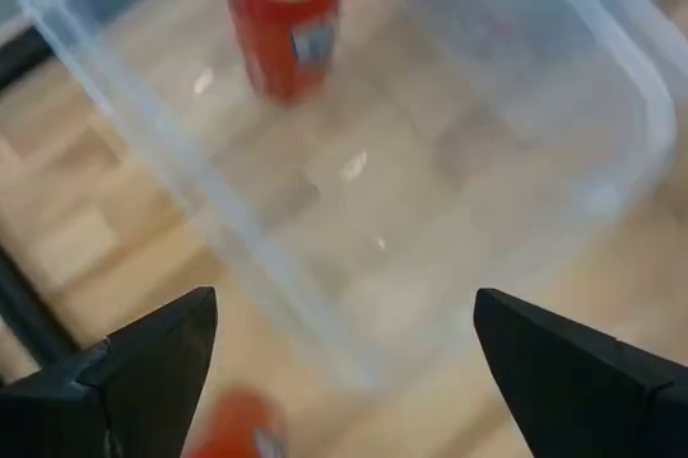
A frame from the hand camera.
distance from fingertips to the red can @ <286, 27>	176 mm.
